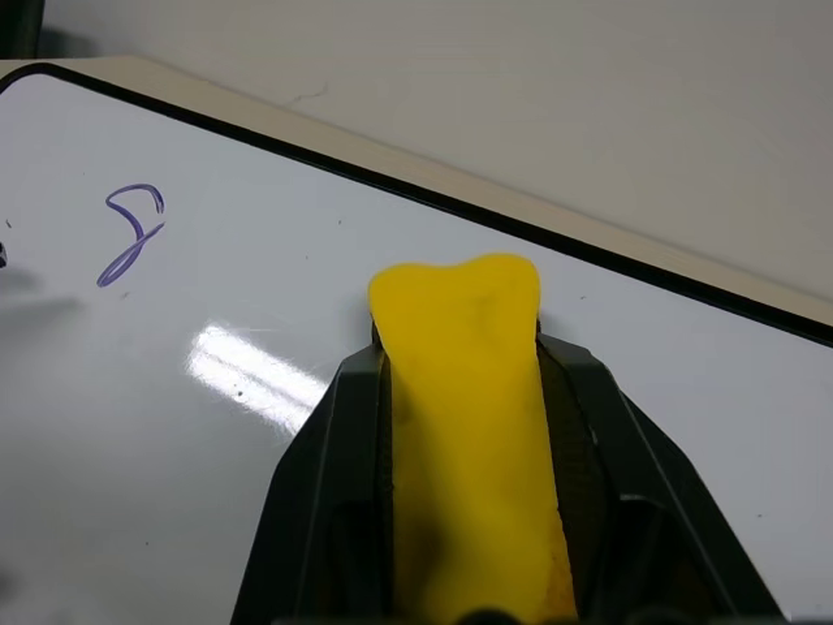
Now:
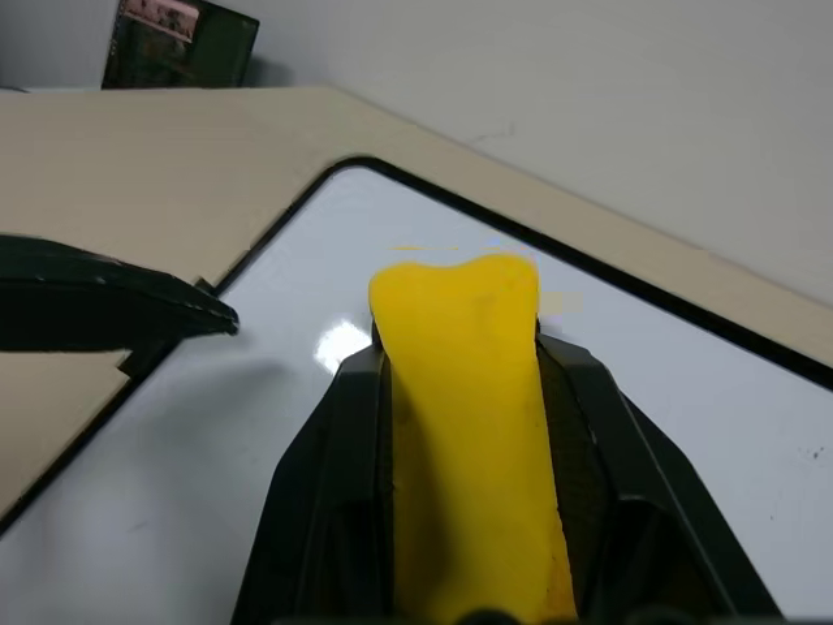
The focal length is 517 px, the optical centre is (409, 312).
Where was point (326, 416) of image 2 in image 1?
on the gripper
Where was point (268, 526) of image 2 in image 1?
on the gripper
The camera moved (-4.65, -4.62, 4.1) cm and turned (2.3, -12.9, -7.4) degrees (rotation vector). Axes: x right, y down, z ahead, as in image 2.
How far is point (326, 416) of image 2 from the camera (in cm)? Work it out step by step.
In image 1: it moves with the camera, so can't triangulate
Depth: about 7.8 cm
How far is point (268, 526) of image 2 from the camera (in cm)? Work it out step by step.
In image 1: it moves with the camera, so can't triangulate
Depth: about 6.2 cm
